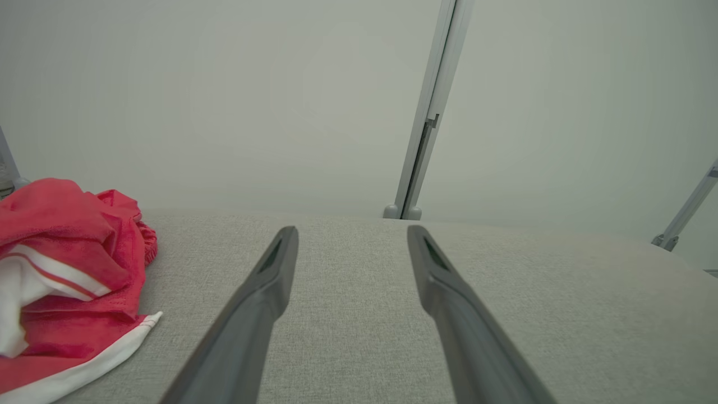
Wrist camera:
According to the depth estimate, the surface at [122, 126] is 61.1 cm from the camera.
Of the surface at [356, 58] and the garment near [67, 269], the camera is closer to the garment near [67, 269].
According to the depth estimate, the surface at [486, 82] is 66.0 cm from the camera.
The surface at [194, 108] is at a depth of 61.5 cm.
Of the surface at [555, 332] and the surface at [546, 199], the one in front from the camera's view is the surface at [555, 332].
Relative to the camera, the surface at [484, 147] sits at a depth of 74.2 cm.
